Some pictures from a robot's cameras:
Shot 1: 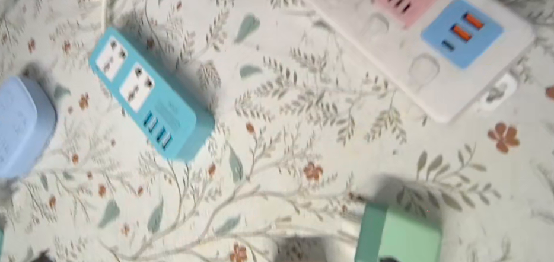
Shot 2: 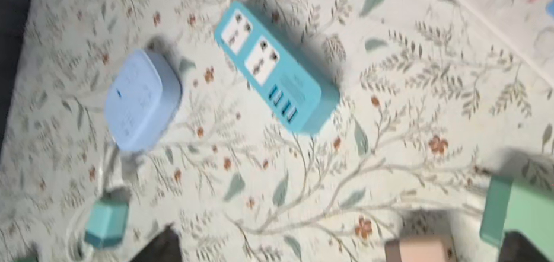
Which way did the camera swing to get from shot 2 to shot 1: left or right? right
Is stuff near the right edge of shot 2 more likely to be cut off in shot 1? no
